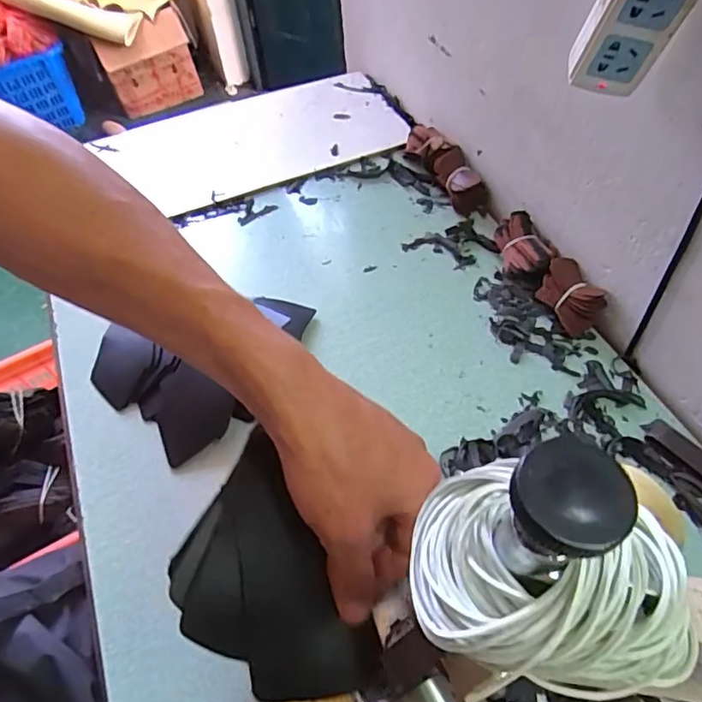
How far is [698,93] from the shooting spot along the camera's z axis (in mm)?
407

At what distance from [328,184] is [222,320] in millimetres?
563

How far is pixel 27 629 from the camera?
42.2 cm

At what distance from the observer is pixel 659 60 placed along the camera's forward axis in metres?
0.41

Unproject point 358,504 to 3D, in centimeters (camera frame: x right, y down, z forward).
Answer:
(0.3, 7.1, 25.1)

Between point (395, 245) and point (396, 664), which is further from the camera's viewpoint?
point (395, 245)

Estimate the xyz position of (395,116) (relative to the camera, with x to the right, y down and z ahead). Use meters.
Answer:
(0.071, -0.369, 0.864)

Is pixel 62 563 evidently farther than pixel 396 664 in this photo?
Yes

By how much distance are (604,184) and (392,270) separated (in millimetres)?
247

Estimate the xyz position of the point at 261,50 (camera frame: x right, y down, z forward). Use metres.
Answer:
(-0.398, -1.335, 2.447)

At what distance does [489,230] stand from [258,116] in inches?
16.97

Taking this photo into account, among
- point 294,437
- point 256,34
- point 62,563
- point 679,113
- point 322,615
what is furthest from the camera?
point 256,34

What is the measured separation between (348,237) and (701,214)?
386mm

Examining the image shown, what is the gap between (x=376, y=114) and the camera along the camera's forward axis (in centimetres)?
87.2

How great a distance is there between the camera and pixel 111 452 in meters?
0.53

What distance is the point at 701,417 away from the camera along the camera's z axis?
0.52 meters

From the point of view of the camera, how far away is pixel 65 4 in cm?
212.1

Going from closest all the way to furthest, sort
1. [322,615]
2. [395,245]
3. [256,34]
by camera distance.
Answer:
1. [322,615]
2. [395,245]
3. [256,34]

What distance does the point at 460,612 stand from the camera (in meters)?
0.14

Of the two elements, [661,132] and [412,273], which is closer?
[661,132]

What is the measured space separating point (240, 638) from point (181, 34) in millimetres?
2390

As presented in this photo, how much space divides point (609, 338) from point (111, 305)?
1.717 ft

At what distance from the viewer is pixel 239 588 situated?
0.27 meters
